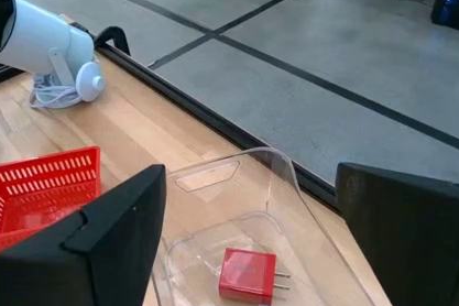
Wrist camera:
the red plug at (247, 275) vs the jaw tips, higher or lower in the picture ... lower
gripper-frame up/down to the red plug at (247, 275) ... 0.226 metres down
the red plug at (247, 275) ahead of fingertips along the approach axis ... 0.194 metres
